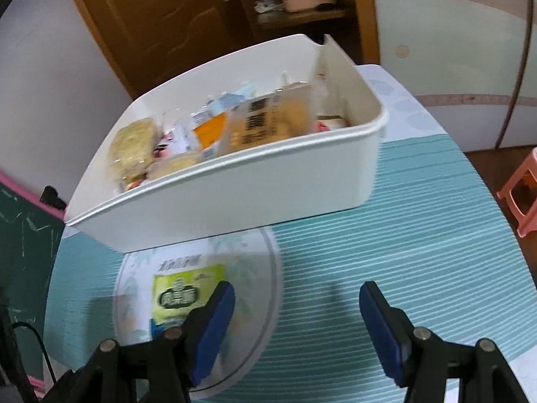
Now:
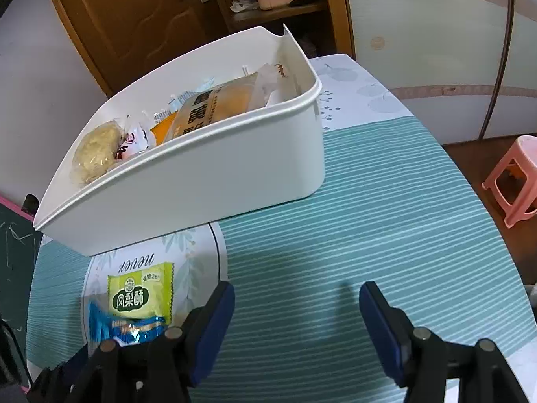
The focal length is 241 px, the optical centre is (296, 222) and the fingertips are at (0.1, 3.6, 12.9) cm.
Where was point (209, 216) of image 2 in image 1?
[261, 220]
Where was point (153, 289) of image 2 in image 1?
[205, 289]
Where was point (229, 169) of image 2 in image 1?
[295, 179]
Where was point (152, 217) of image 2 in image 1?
[205, 218]
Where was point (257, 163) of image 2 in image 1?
[323, 176]
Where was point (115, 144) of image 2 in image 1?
[153, 141]
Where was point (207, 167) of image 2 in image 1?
[276, 177]
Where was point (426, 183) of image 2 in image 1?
[461, 198]
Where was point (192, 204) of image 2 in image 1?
[250, 209]
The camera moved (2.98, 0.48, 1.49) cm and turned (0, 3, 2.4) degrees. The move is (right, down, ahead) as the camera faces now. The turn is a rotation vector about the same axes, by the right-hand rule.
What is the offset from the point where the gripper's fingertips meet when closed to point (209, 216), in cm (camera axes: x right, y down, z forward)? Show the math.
In image 1: (261, 220)
Lens distortion: too large to triangulate
Estimated depth ≈ 17.7 cm
Right of the camera ≈ -6.7 cm
Down from the camera ≈ -0.4 cm
From the fingertips = (right, down, depth) − fingertips = (-6.7, -0.4, 17.7) − (0.1, 3.6, 12.9) = (-6.8, -4.0, 4.8) cm
Would the fingertips close on that exact spot? no
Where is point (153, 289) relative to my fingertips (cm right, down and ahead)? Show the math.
In image 1: (205, 289)
Lens distortion: too large to triangulate
Estimated depth ≈ 14.8 cm
Right of the camera ≈ -10.5 cm
Down from the camera ≈ 4.9 cm
From the fingertips = (right, down, depth) − fingertips = (-10.5, 4.9, 14.8) − (0.1, 3.6, 12.9) = (-10.6, 1.3, 1.9) cm
Would the fingertips close on that exact spot? no
